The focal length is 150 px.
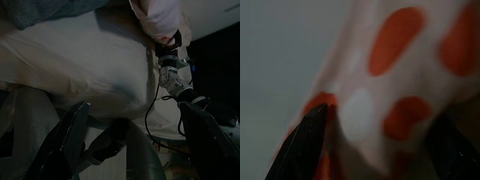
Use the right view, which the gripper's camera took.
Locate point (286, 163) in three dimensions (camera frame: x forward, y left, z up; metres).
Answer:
(0.063, 0.031, -0.032)

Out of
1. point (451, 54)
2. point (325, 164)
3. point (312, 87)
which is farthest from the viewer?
point (312, 87)

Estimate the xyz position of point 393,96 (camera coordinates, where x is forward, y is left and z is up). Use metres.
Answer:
(0.069, -0.015, -0.004)

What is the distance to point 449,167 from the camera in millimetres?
72

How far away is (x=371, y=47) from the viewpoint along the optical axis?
0.082 meters

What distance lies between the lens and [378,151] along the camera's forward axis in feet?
0.245

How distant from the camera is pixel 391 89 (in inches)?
2.73

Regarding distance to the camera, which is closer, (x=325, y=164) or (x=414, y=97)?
(x=414, y=97)

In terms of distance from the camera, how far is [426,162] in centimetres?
8.2

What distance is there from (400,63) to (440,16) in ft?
0.082

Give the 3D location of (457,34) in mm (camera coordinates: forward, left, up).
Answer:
(61, -40, 21)

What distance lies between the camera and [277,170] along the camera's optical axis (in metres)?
0.062

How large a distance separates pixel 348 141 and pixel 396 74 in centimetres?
4.5

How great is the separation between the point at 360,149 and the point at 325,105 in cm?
4.1

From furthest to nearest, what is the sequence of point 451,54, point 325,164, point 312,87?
point 312,87 → point 325,164 → point 451,54

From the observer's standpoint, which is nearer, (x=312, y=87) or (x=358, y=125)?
(x=358, y=125)

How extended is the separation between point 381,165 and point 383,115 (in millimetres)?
27

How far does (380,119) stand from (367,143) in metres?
0.015

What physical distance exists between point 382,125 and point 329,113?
0.143 feet

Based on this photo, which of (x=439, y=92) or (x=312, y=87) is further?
(x=312, y=87)

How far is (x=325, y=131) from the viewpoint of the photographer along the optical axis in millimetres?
100

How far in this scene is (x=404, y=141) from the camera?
7.3 cm

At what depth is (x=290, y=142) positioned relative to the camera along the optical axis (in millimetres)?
72
